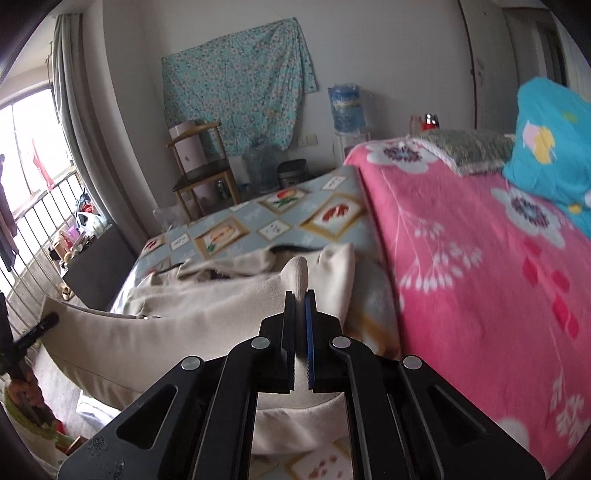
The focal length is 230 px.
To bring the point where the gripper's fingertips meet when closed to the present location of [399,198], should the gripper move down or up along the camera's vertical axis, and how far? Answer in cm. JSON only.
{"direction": "up", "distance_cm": 12.9}

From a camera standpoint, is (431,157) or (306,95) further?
(306,95)

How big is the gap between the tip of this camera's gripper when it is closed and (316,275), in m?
0.21

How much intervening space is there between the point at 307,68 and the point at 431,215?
1725 mm

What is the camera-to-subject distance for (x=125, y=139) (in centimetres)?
117.7

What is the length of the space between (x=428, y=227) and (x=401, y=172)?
0.23m

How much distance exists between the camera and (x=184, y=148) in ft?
5.16

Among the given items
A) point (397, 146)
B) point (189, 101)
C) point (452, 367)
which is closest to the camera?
point (452, 367)

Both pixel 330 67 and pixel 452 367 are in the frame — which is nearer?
pixel 452 367

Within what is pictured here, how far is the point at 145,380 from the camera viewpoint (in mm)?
174

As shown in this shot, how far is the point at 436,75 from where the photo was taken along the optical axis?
134.6 cm

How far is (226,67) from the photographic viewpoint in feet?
4.55

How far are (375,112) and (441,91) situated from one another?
2.398 feet

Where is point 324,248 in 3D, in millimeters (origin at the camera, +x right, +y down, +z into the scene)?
(39, 11, 380)

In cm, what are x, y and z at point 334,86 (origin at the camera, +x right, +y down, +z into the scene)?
(25.3, -119.2, 142.8)

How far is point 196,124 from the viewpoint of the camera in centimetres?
166.8

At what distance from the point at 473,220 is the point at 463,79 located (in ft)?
7.02

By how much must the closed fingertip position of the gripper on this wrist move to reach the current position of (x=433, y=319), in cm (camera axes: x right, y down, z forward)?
(16.5, 6.1, 11.1)

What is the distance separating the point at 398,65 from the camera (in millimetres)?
1351

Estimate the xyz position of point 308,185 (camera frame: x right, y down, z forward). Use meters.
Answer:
(0.021, -0.172, 0.667)

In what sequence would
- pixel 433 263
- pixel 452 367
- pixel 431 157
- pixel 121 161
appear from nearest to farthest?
1. pixel 452 367
2. pixel 433 263
3. pixel 431 157
4. pixel 121 161

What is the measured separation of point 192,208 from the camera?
1651mm

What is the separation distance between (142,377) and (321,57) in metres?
2.06

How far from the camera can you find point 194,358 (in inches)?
2.57

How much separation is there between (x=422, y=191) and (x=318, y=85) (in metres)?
1.59

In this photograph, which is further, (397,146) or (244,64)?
(244,64)

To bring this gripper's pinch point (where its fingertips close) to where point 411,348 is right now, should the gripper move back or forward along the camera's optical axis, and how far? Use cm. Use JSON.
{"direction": "forward", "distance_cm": 11.0}
